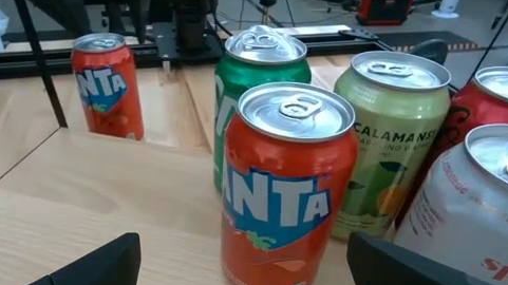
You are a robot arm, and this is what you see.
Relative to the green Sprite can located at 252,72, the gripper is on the left.
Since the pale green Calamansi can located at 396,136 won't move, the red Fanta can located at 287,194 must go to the right in the image to meet it.
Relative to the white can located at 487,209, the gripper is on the left.
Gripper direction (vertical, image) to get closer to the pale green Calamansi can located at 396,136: up.
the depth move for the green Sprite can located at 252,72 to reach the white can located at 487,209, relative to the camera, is closer
